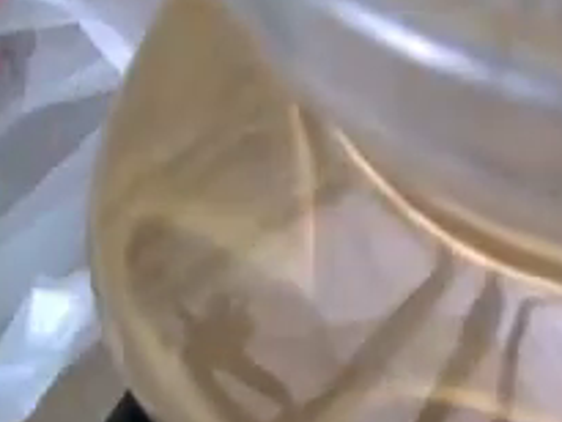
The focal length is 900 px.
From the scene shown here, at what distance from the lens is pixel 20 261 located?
42.0 centimetres

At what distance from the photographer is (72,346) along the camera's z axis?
1.109 ft

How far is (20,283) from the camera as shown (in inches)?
16.27

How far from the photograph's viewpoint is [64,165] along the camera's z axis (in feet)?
1.481

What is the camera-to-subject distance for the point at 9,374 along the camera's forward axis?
1.108 feet

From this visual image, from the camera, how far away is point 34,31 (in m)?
0.468
